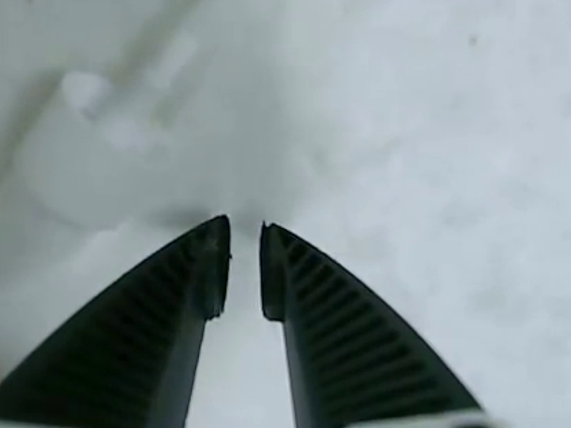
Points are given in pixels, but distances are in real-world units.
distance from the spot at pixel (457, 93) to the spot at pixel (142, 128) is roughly 6.3 cm
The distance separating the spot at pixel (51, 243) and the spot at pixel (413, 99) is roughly 8.2 cm.
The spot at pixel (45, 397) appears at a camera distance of 8.7 cm.
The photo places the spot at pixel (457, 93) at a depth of 12.3 cm.
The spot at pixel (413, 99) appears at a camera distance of 12.3 cm.
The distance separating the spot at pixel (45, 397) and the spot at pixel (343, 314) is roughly 4.7 cm.
